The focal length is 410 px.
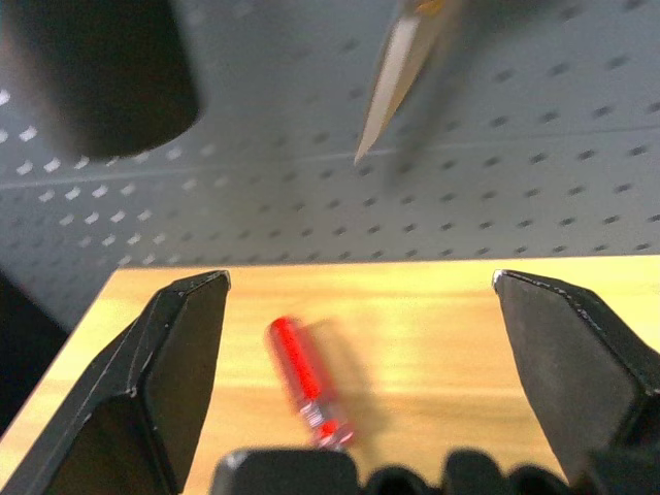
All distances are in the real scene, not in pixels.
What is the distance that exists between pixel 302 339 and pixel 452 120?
15.3 centimetres

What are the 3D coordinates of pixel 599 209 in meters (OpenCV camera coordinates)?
(0.169, -0.026, 0.252)

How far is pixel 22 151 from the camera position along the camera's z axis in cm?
29.4

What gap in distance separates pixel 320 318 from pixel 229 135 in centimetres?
13.3

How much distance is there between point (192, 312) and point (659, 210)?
11.27 inches

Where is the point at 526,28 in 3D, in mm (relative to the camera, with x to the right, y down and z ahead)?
(91, -103, 186)

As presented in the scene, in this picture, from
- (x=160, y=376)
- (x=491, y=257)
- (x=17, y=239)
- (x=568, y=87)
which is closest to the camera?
(x=160, y=376)

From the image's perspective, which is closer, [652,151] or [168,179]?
[652,151]

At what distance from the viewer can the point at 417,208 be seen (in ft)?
0.898

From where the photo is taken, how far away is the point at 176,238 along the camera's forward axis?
0.334 m

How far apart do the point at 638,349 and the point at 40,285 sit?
51.1 cm

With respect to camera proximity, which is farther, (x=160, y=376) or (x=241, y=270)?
(x=241, y=270)

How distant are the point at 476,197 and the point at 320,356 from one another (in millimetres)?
141

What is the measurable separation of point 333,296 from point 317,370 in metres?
0.075

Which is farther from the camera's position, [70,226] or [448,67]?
[70,226]

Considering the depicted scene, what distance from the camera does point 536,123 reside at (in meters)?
0.219

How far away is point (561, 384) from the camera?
3.06 inches

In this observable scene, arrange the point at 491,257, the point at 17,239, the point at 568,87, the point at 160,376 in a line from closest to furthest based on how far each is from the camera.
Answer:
the point at 160,376
the point at 568,87
the point at 491,257
the point at 17,239

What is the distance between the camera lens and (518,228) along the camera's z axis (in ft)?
0.888

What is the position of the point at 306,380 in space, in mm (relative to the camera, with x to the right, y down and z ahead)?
(-12, 68, 213)

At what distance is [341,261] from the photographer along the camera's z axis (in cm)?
31.8

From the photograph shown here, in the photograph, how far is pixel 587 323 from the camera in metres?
0.072

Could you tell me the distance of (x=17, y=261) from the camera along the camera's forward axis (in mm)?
404
